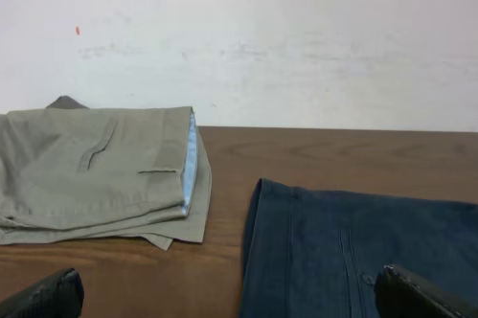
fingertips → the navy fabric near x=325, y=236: 0.273 metres
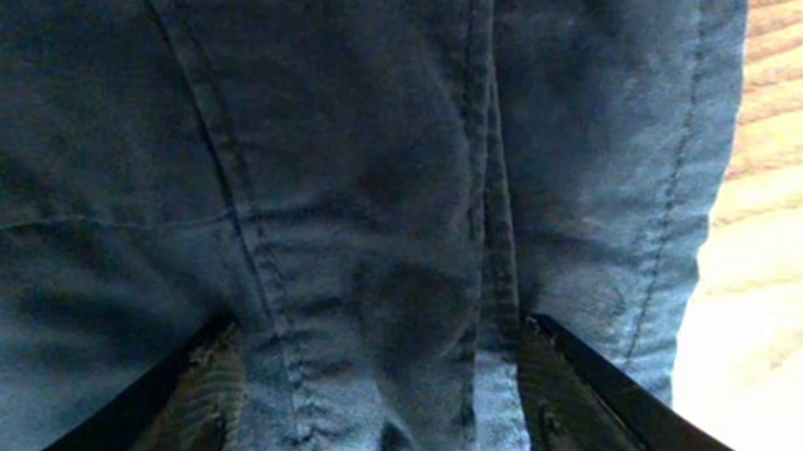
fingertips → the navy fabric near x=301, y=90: 0.046 metres
